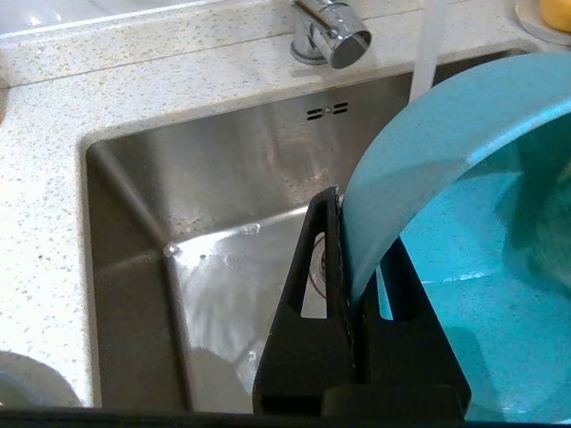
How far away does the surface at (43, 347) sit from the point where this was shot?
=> 271 millimeters
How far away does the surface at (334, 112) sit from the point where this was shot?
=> 450 millimeters
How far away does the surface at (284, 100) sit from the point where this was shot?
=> 417 millimeters
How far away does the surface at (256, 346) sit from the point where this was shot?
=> 462 millimeters
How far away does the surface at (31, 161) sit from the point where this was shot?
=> 370 millimeters
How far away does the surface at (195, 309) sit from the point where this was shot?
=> 486 millimeters
